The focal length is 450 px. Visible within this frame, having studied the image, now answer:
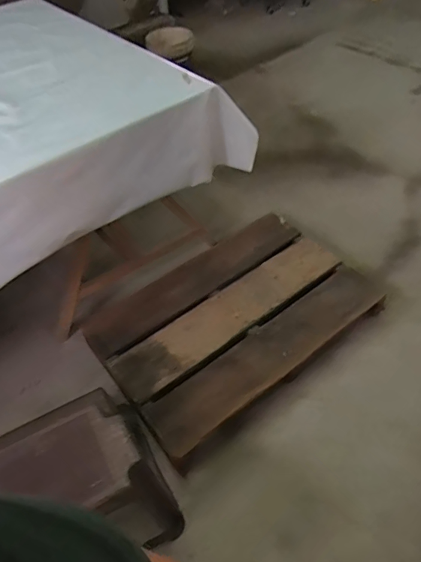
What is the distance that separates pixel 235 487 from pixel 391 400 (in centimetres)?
60.1

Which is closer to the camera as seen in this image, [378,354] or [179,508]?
[179,508]

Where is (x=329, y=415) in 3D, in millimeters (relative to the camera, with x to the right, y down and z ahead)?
(400, 452, 1484)

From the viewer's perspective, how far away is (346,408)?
1498mm

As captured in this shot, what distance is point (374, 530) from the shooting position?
1229 millimetres

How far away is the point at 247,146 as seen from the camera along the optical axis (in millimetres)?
1534

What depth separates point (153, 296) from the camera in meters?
1.777

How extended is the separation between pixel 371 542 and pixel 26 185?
131.8 cm

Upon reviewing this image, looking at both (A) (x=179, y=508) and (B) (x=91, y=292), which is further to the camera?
(B) (x=91, y=292)

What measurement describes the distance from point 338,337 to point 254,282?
0.390 meters

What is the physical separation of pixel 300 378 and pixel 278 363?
11.3 centimetres

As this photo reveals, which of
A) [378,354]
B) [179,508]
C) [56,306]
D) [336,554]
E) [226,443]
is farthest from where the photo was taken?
[56,306]

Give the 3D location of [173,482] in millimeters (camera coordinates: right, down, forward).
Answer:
(-117, 633, 1395)

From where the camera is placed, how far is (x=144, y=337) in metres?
1.697

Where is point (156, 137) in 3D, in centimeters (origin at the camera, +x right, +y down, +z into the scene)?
(-15.5, -41.1, 128.6)

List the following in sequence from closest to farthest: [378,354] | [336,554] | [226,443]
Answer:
[336,554], [226,443], [378,354]

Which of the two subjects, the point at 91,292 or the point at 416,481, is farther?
the point at 91,292

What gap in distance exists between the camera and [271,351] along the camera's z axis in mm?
1558

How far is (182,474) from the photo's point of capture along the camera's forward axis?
4.648 feet

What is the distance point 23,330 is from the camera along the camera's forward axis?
181.7cm

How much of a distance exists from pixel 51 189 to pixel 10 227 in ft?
0.480

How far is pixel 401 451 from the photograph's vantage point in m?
1.393

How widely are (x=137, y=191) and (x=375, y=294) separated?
3.174ft
